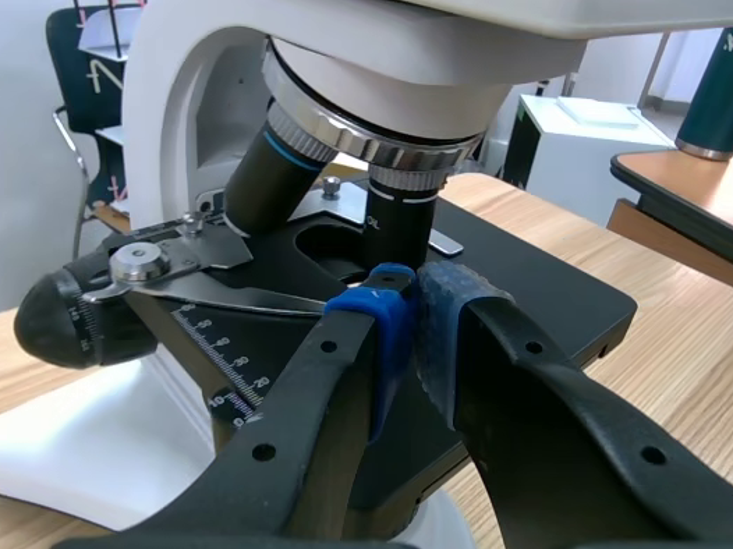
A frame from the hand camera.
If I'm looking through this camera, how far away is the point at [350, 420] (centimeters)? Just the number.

9.6

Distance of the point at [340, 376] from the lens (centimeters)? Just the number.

8.8

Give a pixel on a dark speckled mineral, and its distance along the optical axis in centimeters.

not in view

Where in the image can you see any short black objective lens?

[400, 212]

